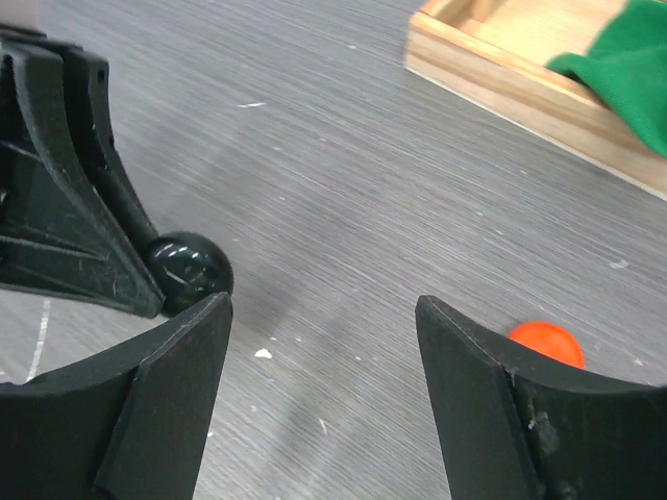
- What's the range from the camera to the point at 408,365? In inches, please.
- 11.1 inches.
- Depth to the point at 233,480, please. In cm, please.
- 26.0 centimeters.
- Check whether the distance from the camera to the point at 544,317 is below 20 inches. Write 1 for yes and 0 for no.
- 1
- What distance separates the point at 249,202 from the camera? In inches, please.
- 13.7 inches.
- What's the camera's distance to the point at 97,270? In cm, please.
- 18.5 centimeters.
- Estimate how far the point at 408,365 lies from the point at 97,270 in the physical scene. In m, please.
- 0.200 meters.
